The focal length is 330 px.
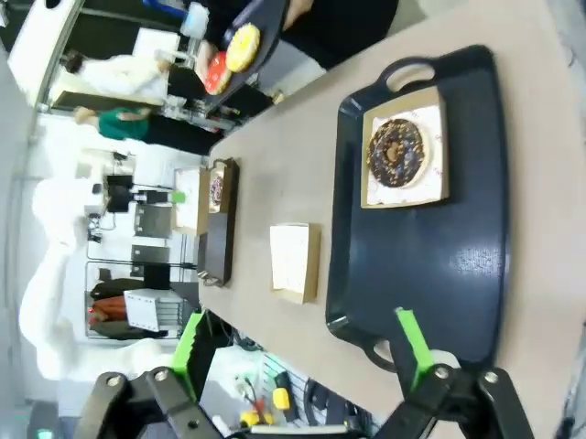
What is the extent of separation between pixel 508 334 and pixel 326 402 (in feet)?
1.866

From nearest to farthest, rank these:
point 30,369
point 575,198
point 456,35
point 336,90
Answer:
point 575,198 → point 456,35 → point 336,90 → point 30,369

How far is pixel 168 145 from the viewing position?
9.654ft

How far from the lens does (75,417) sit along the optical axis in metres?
3.451

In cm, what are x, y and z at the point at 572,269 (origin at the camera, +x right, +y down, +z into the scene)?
(26.9, 4.1, 23.8)

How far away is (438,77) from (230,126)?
3.317 m

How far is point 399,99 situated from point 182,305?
1927 mm

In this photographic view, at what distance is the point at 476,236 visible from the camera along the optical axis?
337mm

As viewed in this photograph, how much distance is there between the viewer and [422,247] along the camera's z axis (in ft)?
1.314

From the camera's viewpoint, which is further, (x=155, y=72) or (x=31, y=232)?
(x=31, y=232)

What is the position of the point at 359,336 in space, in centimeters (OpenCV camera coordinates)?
(9.6, 16.0, 46.4)

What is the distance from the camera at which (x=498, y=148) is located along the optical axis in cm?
31.8

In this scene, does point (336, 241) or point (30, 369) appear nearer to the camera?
point (336, 241)

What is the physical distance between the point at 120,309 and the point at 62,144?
2.410 meters

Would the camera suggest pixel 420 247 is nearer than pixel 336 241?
Yes

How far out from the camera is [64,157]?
3712mm

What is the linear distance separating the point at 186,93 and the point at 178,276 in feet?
9.100

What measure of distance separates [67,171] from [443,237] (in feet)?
15.611

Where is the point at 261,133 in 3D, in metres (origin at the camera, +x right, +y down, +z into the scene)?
(-0.088, -0.249, 0.855)

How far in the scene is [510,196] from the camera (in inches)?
11.32

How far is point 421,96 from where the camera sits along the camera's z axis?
0.382m

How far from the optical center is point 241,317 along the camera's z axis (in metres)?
0.856

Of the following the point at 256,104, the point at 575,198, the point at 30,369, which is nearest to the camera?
the point at 575,198
